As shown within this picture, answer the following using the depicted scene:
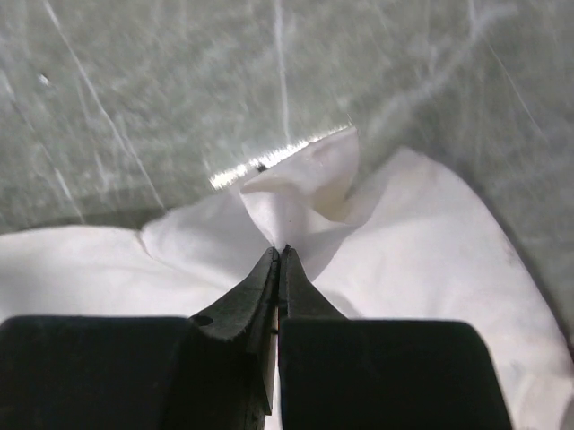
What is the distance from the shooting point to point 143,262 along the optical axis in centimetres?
34.4

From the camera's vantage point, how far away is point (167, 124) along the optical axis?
29.0 cm

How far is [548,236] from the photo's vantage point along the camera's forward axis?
0.684 ft

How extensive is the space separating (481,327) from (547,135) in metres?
0.13

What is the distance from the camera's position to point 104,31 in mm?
289

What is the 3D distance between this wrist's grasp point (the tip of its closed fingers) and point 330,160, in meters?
0.06

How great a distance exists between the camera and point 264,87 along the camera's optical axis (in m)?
0.25

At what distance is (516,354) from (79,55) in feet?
1.36

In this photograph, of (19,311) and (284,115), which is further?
(19,311)

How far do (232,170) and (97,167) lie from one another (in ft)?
0.49

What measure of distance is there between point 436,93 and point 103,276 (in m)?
0.36

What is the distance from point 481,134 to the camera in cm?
20.8

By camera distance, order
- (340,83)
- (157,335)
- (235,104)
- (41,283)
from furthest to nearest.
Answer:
(41,283) > (235,104) > (340,83) > (157,335)

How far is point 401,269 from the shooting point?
0.813 ft

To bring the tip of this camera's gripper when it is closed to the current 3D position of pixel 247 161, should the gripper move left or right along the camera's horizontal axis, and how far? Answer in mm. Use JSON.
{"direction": "left", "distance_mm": 30}

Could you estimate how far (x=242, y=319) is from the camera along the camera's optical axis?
0.08 meters

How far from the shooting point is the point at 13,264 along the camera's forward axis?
16.34 inches

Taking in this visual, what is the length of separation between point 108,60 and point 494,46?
0.29 m

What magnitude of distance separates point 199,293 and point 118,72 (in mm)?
207

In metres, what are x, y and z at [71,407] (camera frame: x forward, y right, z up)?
(0.029, -0.019, -0.016)

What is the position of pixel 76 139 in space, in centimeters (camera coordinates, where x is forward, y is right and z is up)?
(33.4, -20.8, 7.0)

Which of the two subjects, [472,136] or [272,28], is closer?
[472,136]

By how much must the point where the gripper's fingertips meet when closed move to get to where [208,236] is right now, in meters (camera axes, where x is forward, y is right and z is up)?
(0.149, -0.067, -0.002)

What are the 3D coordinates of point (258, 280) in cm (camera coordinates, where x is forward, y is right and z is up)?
(10.5, -1.1, -2.0)

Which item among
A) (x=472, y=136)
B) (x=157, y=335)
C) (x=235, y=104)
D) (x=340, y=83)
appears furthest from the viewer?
(x=235, y=104)

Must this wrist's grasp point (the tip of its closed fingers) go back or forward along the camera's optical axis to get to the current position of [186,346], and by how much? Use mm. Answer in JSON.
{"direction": "back", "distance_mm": 115}

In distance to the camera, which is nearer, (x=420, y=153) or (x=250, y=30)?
(x=420, y=153)
